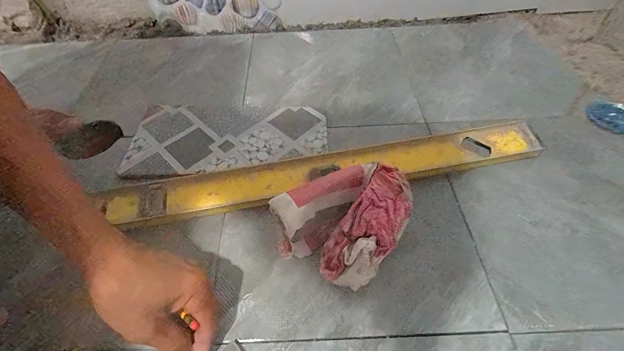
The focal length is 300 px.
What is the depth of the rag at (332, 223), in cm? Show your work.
Edges: (268, 205), (412, 205)
Physical size ≈ 15.5 cm
Size in the image = 412 - 268 = 144 px
Distance = focal length · physical size / size in the image = 300 · 15.5 / 144 = 32.3 cm
